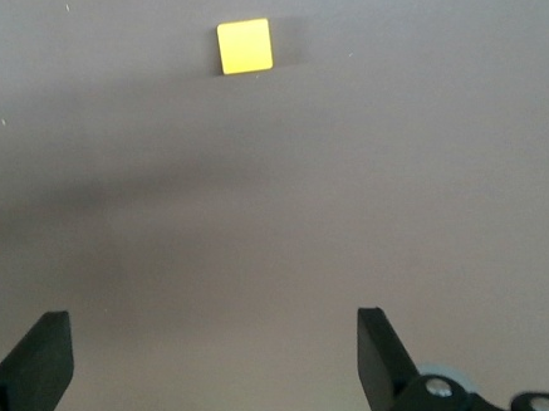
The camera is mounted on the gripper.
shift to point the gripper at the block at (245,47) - right 1.3 centimetres, then up 11.4 centimetres
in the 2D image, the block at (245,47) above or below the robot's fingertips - above
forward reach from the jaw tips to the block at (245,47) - 33.7 centimetres
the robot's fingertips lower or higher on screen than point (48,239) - lower
